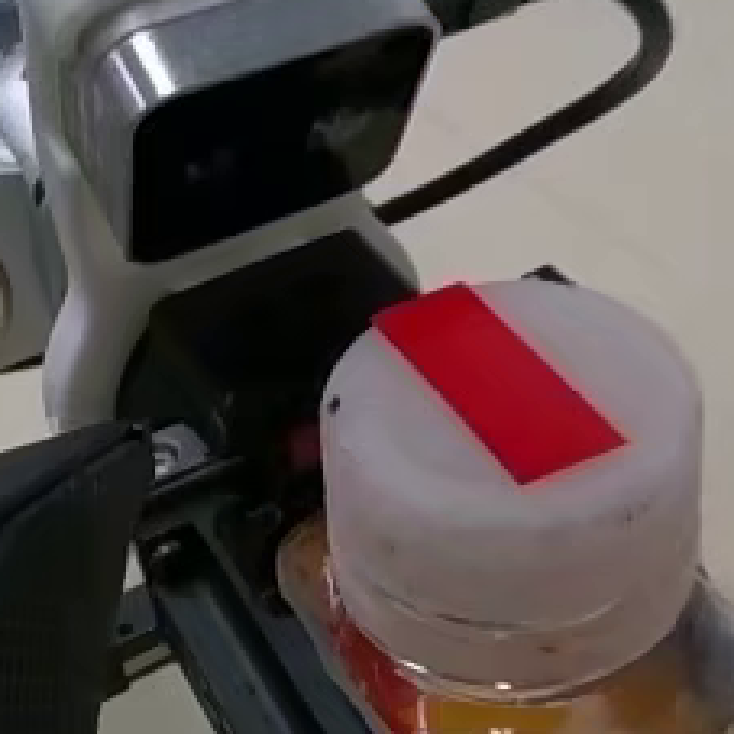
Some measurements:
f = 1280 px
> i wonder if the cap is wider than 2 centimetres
yep
